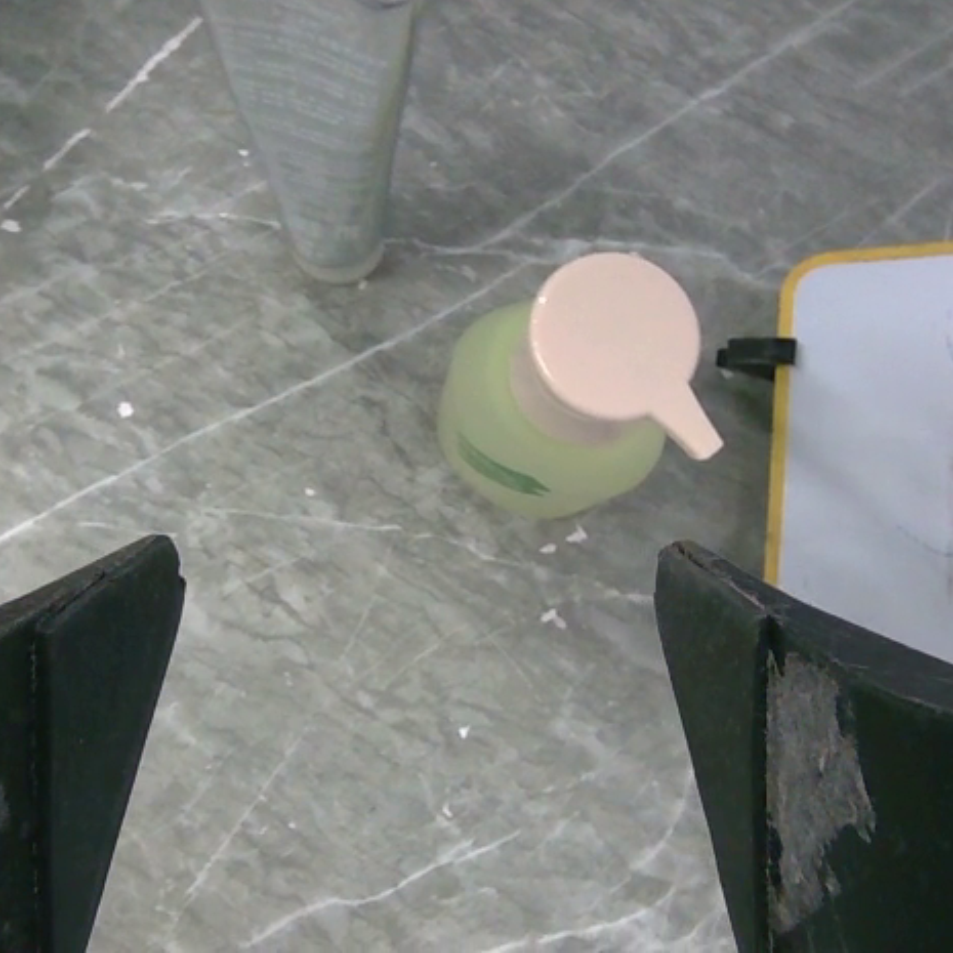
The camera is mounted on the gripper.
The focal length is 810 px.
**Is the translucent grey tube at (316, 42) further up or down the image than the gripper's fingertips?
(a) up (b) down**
a

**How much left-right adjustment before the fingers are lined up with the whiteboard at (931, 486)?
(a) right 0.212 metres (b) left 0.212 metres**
a

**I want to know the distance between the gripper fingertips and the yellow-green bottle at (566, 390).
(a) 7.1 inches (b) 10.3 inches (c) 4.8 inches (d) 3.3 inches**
d

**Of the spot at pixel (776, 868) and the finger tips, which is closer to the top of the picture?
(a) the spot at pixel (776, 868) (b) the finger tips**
b

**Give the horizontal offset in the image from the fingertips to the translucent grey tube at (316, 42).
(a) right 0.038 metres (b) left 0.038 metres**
b

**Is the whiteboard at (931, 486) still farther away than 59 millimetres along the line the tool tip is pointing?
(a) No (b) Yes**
b

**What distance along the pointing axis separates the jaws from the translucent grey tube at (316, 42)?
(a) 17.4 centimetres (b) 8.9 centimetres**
a

